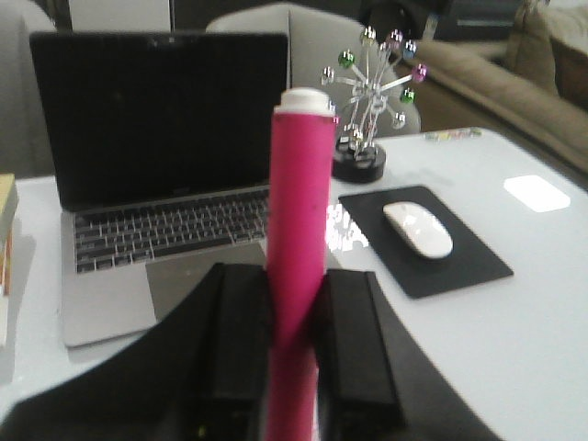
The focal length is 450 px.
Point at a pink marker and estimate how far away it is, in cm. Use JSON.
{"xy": [303, 123], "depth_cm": 9.8}
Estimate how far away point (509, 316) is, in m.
0.529
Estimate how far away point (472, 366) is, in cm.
46.6
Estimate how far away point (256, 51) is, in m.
0.583
